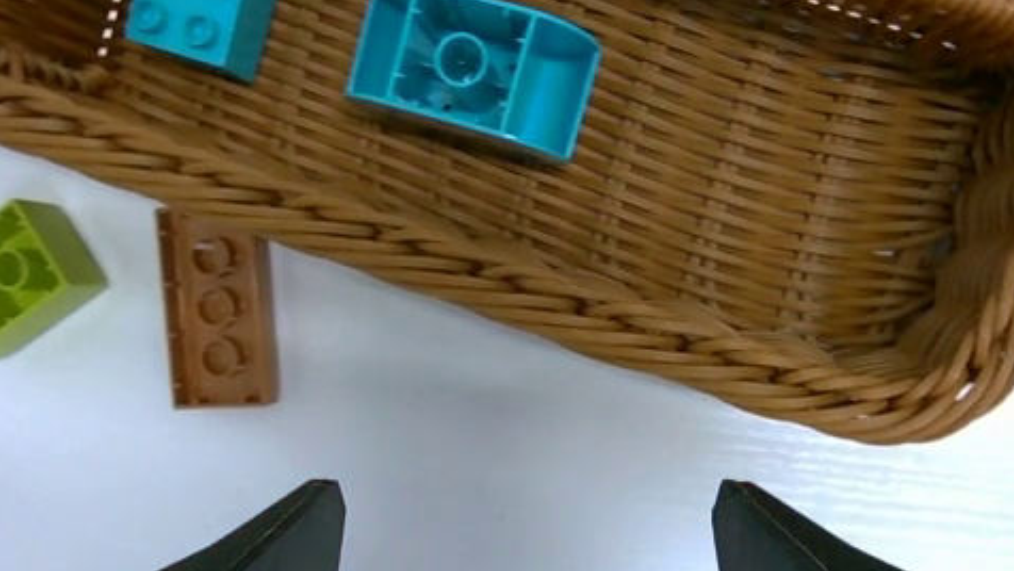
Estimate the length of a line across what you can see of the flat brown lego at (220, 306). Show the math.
Actual span ≈ 3.4 cm
Endpoints: (168, 311), (271, 302)
Span in pixels = √((271 - 168)² + (311 - 302)²) = 103 px
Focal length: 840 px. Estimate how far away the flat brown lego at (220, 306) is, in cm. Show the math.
Distance from the camera = focal length × actual span / span in pixels = 840 × 3.4 / 103 = 27.7 cm
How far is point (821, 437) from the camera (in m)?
0.256
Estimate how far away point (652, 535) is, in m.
0.265
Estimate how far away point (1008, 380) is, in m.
0.190
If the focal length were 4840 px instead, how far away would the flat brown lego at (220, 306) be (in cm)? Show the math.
Distance from the camera = focal length × actual span / span in pixels = 4840 × 3.4 / 103 = 159.8 cm
